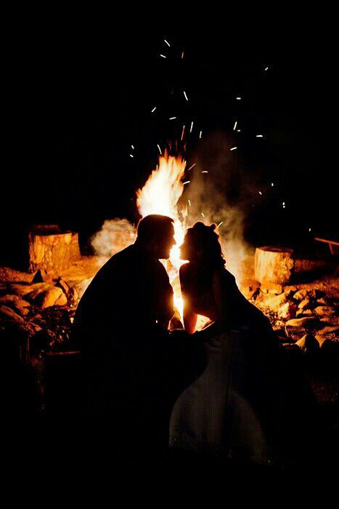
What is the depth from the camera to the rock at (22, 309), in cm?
652.0
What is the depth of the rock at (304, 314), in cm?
681.1
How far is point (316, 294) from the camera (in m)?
7.613
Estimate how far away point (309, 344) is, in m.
5.203
